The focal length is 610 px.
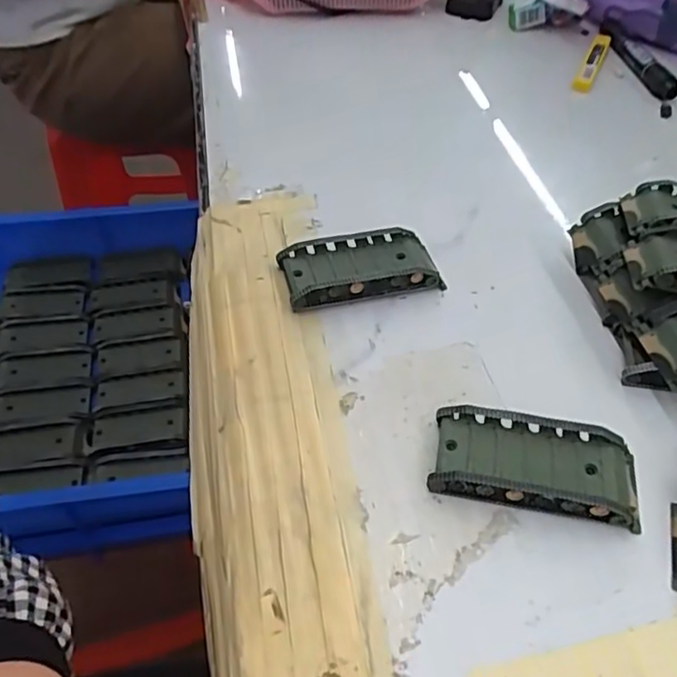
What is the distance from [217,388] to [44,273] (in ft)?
1.570

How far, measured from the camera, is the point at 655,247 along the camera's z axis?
0.344 metres

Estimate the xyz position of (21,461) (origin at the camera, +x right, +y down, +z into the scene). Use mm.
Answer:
(-281, 110, 551)

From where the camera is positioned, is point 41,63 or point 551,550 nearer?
point 551,550

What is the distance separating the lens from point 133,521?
0.521m

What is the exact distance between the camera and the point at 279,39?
0.682m

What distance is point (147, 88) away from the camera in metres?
0.961

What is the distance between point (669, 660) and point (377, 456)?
0.148 m

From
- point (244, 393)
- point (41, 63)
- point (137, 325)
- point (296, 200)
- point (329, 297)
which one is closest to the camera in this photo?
point (244, 393)

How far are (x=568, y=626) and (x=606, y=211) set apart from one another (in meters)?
0.251

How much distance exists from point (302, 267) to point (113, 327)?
0.360 m

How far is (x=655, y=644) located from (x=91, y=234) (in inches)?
26.42

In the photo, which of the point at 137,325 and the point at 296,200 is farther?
the point at 137,325

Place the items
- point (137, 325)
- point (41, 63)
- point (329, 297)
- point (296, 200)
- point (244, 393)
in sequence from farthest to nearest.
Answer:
point (41, 63) → point (137, 325) → point (296, 200) → point (329, 297) → point (244, 393)

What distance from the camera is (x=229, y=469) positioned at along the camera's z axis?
0.970ft

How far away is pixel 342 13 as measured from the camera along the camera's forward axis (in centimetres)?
64.9

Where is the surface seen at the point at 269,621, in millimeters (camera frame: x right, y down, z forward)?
(-28, 117, 253)

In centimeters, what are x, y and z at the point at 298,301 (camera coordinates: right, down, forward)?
(-2.3, -2.2, 35.8)

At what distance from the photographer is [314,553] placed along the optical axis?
27.1 centimetres

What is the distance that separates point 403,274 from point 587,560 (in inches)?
7.21

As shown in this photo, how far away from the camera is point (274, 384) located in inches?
12.90

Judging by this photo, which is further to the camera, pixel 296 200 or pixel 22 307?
pixel 22 307

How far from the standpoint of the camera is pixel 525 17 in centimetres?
62.4
